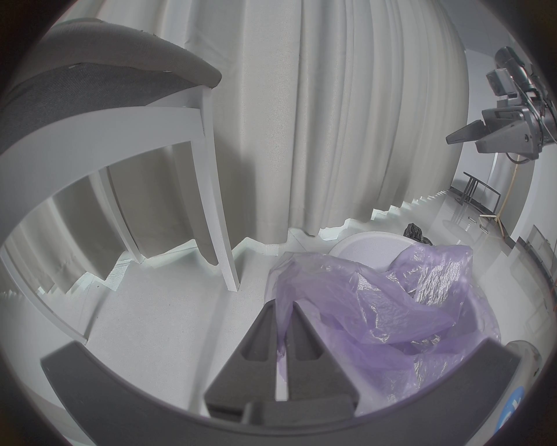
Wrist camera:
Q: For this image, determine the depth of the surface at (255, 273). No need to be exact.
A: 434 millimeters
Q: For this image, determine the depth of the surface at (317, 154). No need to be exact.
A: 407 millimeters
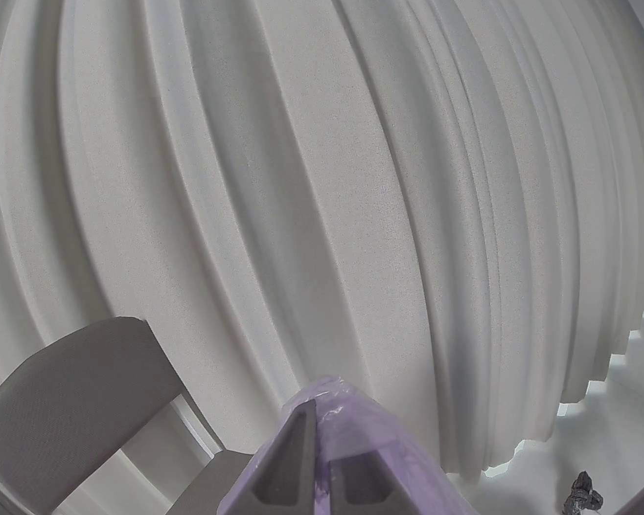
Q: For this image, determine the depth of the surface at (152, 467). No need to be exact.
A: 388 millimeters
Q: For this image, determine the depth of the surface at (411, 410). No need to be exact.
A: 466 millimeters
